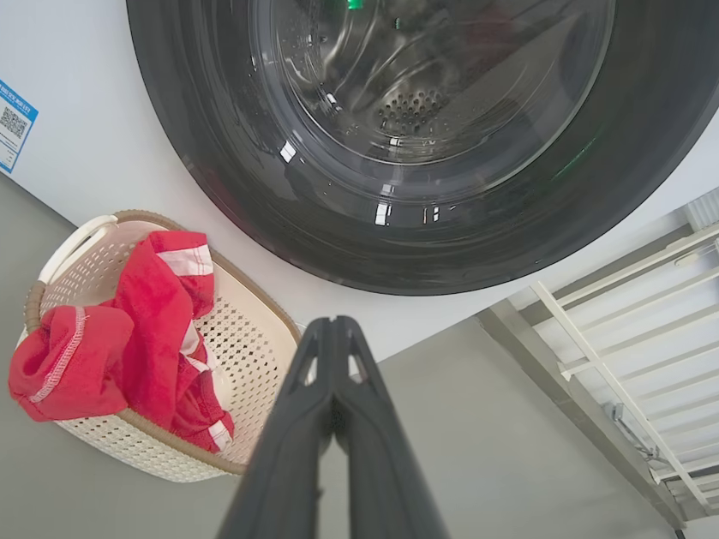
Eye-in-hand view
Do you think the spot at pixel x=616, y=378 or the spot at pixel x=126, y=350 is closer to the camera? Answer: the spot at pixel x=126, y=350
Distance from camera: which is greater, the door at x=434, y=116 or the spot at pixel x=219, y=23? Answer: the door at x=434, y=116
How far off is the spot at pixel x=415, y=193 from whoever took this picture? Roughly is fine. Answer: about 472 mm
I'd like the distance from the camera to the spot at pixel x=560, y=159. Roughly is fine. Answer: about 404 mm
If I'm looking through this camera, how far away is the spot at pixel x=133, y=241? Roughly is fine. Answer: about 470 mm
Camera distance of the spot at pixel x=404, y=164? Roughly is fine. Answer: about 460 mm
